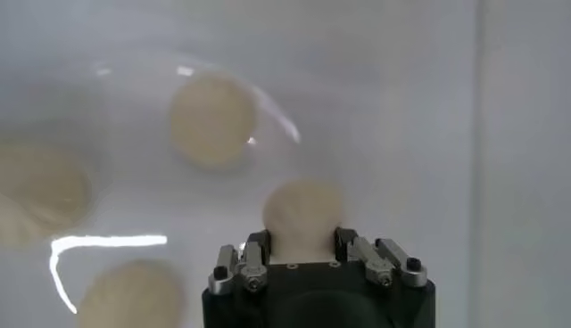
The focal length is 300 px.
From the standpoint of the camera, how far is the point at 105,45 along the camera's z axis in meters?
0.279

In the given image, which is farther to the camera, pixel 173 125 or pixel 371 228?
pixel 371 228

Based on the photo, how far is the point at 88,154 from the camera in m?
0.263

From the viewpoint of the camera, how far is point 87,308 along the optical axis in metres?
0.255

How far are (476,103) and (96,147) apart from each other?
44.4 cm

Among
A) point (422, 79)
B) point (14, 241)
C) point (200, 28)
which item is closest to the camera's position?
point (14, 241)

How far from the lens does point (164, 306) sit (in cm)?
26.7

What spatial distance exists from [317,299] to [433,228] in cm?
28.6

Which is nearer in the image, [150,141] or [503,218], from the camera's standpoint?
[150,141]

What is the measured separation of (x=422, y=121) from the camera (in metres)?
0.367

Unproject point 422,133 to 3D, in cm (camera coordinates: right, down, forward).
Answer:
(16.6, -4.3, 36.6)

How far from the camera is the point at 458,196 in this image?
37.6cm

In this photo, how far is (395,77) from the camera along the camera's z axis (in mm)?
360

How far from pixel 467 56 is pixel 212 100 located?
0.334 metres

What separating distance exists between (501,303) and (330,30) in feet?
1.334

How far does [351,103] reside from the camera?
0.344 meters

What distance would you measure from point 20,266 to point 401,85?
0.425 meters

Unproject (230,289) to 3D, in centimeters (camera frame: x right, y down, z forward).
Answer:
(-2.8, 5.8, 14.2)

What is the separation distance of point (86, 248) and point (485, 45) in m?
0.520

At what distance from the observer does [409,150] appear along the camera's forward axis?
1.182 feet

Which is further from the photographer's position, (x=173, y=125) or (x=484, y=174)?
(x=484, y=174)

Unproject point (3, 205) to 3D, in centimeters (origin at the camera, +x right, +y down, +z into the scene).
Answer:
(-23.6, 3.1, 24.3)

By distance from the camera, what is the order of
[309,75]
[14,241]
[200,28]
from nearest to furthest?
[14,241] → [200,28] → [309,75]
